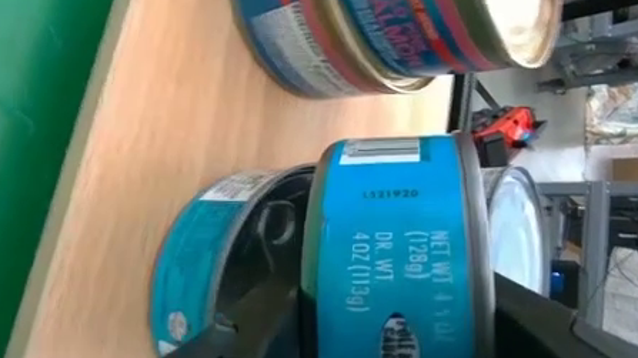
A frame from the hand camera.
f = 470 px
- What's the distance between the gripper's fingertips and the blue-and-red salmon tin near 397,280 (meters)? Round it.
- 0.03 m from the fingertips.
